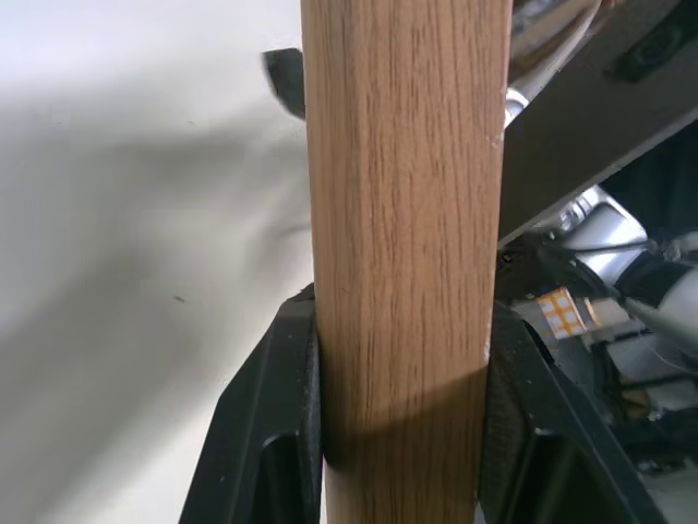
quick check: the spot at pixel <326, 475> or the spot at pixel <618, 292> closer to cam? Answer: The spot at pixel <326, 475>
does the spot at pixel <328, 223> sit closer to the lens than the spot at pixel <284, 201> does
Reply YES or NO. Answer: YES
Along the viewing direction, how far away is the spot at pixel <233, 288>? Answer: 269mm
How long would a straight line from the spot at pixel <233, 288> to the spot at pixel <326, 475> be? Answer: 199mm
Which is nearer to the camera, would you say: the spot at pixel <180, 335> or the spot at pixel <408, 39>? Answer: The spot at pixel <408, 39>
